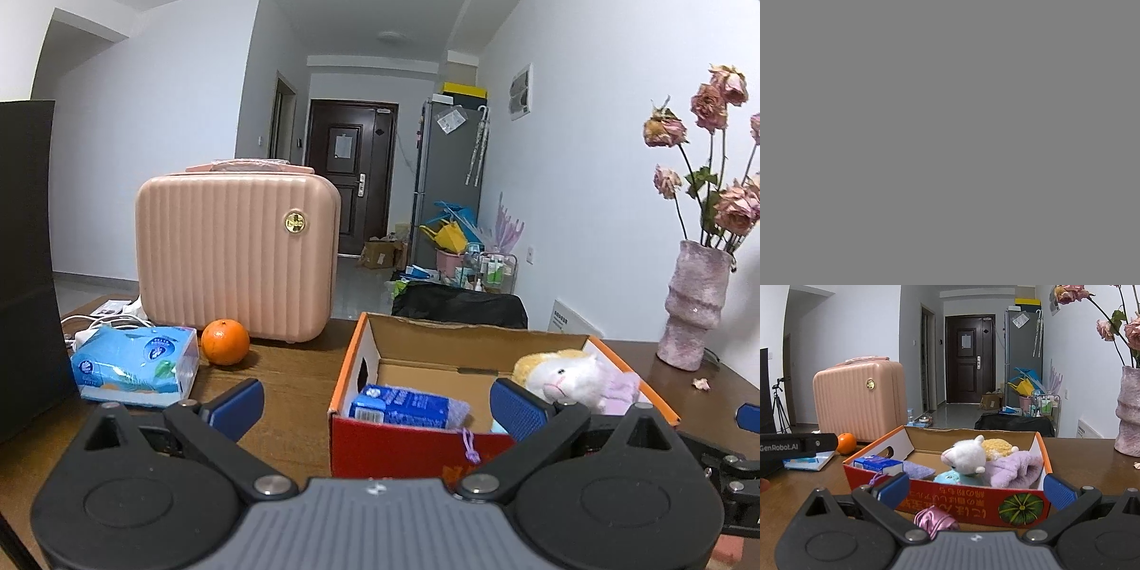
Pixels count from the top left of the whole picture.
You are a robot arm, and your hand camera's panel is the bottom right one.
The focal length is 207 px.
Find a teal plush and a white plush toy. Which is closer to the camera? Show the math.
Teal plush: pixel (949, 477), depth: about 32.1 cm
White plush toy: pixel (967, 457), depth: about 26.8 cm
Comparison: 26.8 < 32.1
Answer: white plush toy
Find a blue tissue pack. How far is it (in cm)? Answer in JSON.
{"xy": [877, 465], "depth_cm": 28.5}
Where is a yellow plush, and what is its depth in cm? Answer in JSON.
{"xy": [998, 446], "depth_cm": 33.7}
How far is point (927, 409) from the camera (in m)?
3.926
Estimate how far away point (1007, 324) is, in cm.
270.8
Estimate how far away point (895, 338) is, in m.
2.475
